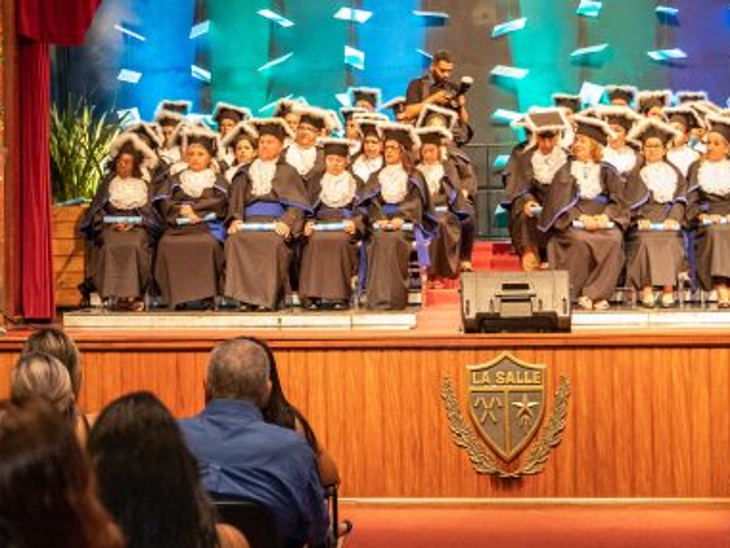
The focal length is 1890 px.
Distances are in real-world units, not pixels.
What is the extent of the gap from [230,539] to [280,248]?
758 centimetres

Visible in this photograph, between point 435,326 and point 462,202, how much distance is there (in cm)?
207

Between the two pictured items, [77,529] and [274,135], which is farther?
[274,135]

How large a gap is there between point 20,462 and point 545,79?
1410 centimetres

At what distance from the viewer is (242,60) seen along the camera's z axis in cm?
1656

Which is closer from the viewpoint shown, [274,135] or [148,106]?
[274,135]

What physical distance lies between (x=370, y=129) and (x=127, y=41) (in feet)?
16.1

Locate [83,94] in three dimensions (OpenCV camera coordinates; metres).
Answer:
(-2.40, -1.53, 15.97)

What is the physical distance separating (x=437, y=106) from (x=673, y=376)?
489 cm

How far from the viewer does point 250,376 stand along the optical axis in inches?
192

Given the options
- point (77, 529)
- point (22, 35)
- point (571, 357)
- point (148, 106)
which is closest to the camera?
point (77, 529)

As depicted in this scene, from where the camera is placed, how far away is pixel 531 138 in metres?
12.4

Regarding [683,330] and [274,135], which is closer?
[683,330]

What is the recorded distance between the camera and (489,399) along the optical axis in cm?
902

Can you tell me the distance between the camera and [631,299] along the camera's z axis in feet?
37.7

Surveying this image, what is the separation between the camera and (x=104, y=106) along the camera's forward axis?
16.2 metres

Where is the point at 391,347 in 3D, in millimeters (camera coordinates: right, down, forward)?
(125, 350, 9060)

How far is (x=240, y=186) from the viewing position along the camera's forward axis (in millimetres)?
11495

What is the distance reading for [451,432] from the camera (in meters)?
9.07

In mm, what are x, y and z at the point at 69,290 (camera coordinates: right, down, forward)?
(-1948, 110, 12402)

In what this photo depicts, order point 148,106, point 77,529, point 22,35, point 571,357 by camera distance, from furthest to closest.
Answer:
point 148,106 > point 22,35 > point 571,357 > point 77,529

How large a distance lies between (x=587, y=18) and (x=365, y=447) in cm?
825

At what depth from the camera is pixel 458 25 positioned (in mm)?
16537
